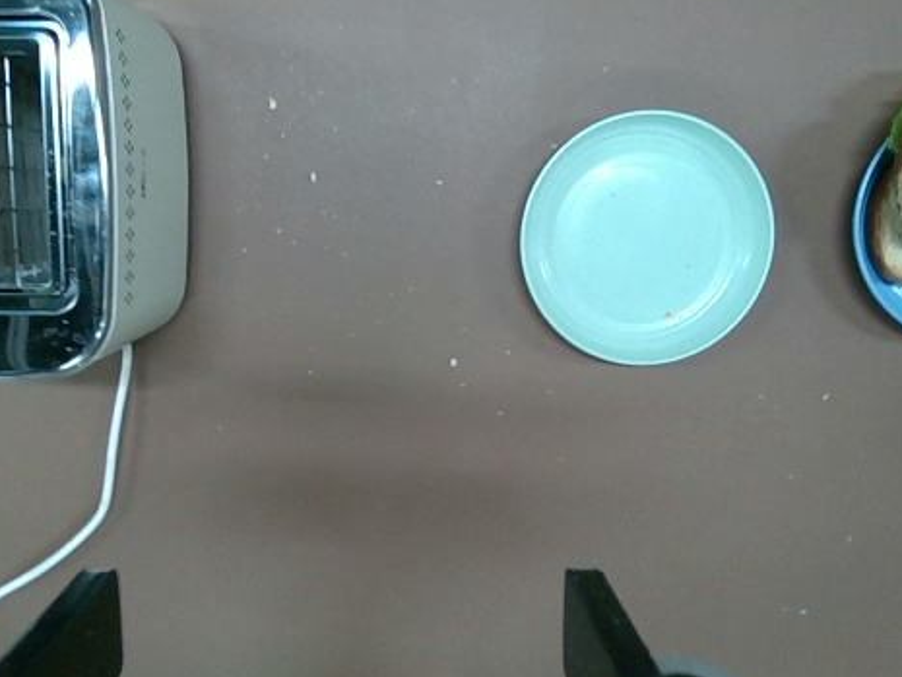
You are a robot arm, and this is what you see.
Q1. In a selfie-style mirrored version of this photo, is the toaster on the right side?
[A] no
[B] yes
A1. B

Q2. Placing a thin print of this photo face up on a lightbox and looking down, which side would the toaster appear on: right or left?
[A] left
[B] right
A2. A

